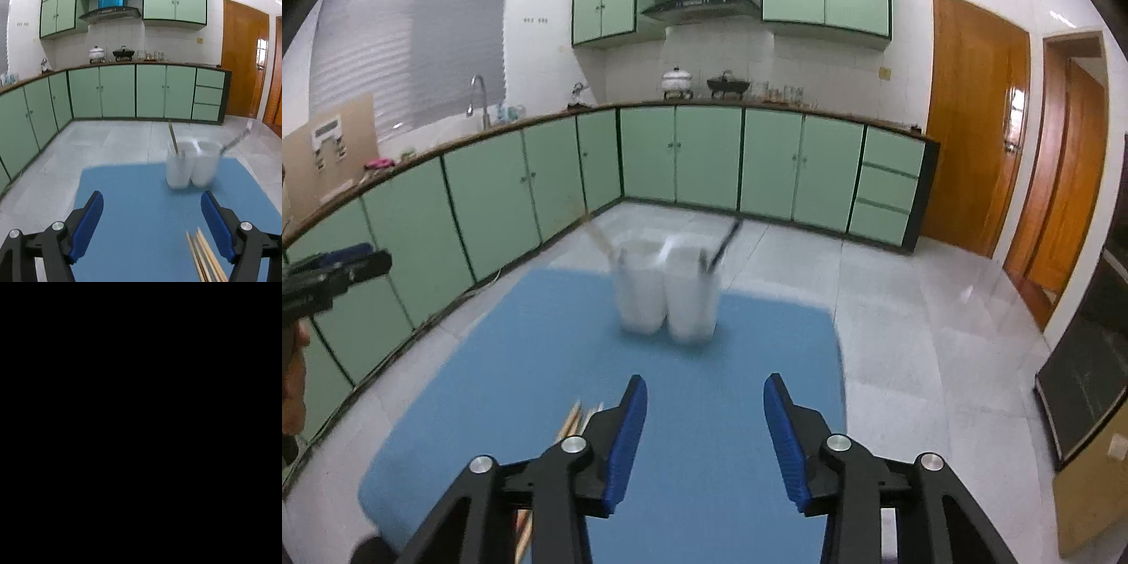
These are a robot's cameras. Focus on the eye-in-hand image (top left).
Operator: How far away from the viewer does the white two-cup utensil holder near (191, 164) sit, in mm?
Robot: 409 millimetres
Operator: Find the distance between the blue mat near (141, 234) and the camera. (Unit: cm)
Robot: 32.5 centimetres
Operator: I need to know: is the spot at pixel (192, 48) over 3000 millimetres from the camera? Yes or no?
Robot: no
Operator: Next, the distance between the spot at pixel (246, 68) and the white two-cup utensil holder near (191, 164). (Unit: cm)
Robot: 265.6 centimetres
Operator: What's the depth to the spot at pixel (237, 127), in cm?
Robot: 208.9 centimetres
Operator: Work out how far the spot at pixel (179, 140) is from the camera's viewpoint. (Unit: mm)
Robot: 449 millimetres
